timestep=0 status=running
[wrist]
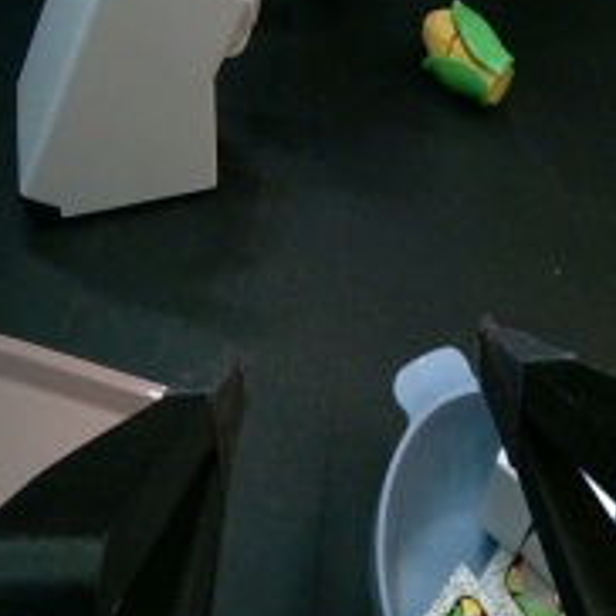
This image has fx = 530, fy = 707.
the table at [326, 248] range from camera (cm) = 34.1
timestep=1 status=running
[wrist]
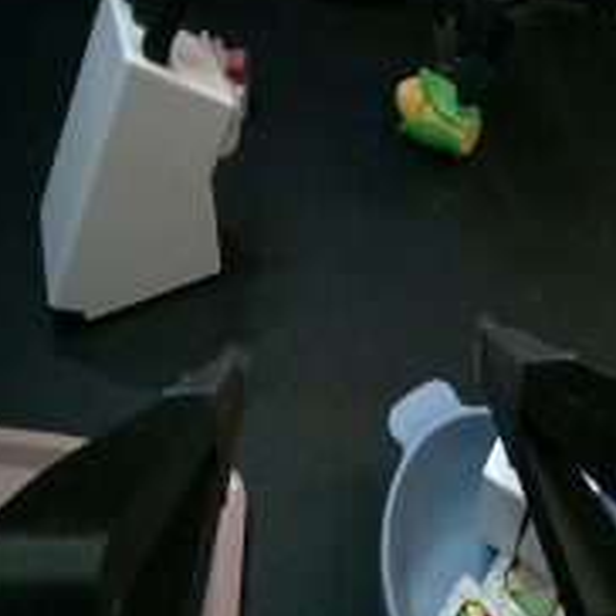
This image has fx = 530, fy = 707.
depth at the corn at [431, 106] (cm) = 44.8
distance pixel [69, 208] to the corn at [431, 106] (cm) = 29.0
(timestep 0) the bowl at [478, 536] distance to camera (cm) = 24.9
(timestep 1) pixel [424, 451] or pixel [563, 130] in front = pixel [424, 451]
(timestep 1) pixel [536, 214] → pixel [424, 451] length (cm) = 24.3
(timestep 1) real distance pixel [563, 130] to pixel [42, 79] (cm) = 49.6
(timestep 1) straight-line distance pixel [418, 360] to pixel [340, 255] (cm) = 8.9
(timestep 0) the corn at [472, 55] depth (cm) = 40.0
